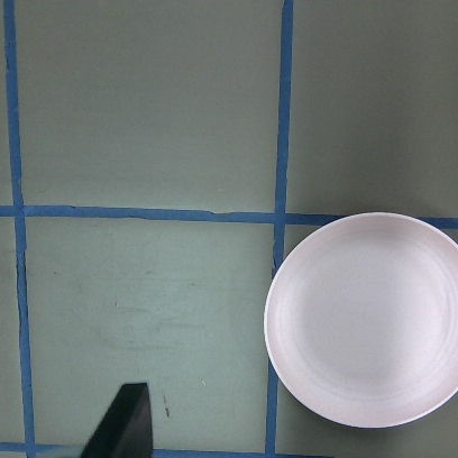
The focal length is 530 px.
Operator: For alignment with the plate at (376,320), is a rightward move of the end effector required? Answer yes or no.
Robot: yes
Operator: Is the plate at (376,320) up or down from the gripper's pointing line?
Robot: down
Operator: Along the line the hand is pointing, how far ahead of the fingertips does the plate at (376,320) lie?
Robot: 324 mm
